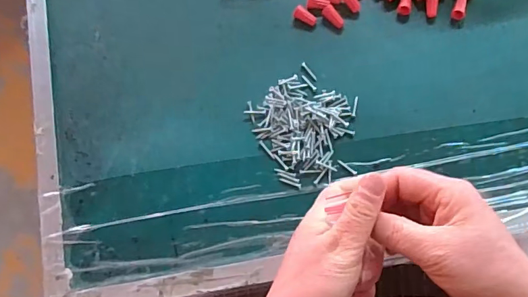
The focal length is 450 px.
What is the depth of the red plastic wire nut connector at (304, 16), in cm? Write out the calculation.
Edges: (293, 10), (317, 22)
Physical size ~ 2.5 cm
Apparent size = sqrt((317 - 293)**2 + (22 - 10)**2) = 27 px
Depth = focal length * physical size / apparent size = 450 * 2.5 / 27 = 41.7 cm
